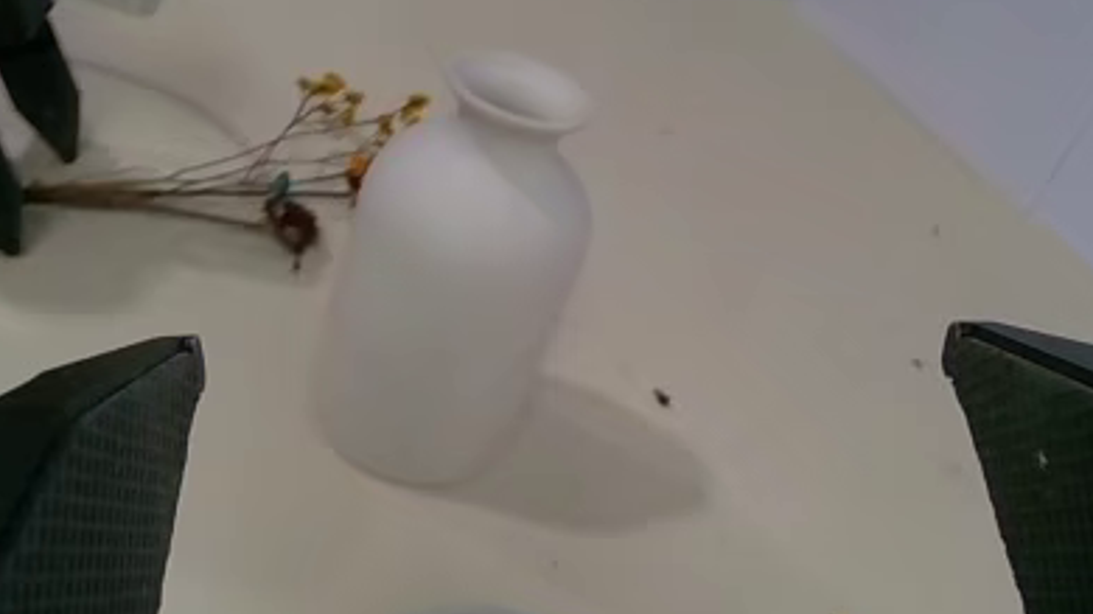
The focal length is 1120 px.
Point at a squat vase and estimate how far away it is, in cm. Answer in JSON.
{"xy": [449, 278], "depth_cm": 34.1}
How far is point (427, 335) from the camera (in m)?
0.352
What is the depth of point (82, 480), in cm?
7.5
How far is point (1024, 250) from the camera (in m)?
0.721
